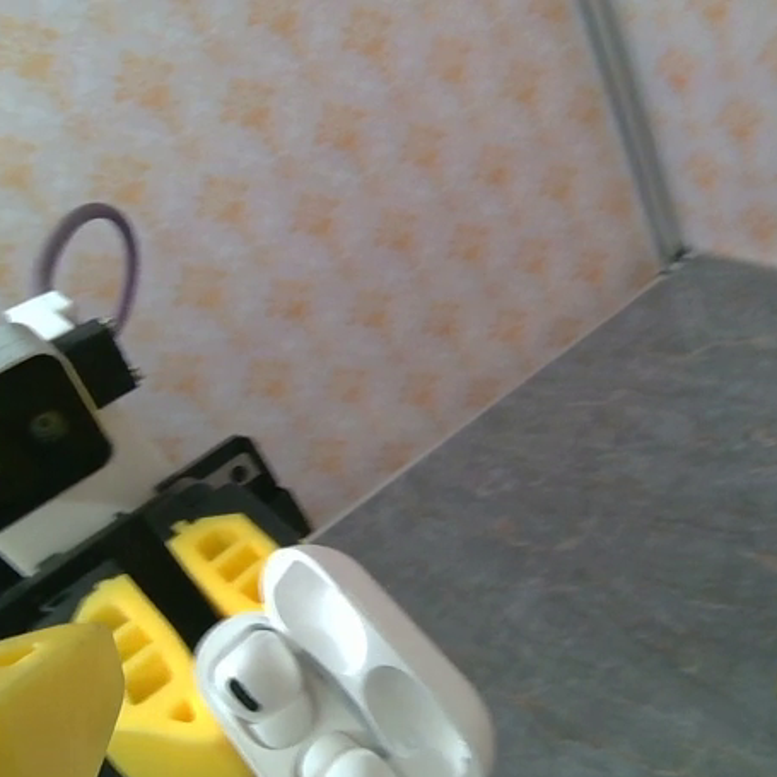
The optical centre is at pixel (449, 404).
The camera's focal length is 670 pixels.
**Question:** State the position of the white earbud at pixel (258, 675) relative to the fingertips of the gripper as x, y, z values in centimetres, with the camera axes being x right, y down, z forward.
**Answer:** [-3.7, 1.6, 3.3]

